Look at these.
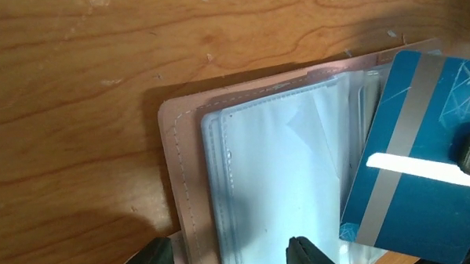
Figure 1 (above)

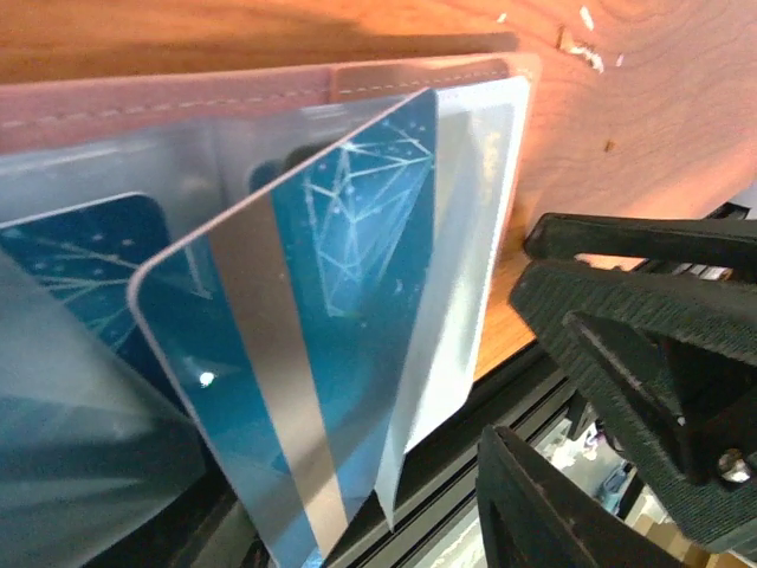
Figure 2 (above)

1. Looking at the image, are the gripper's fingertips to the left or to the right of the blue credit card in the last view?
right
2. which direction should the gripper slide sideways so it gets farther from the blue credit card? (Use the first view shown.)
left
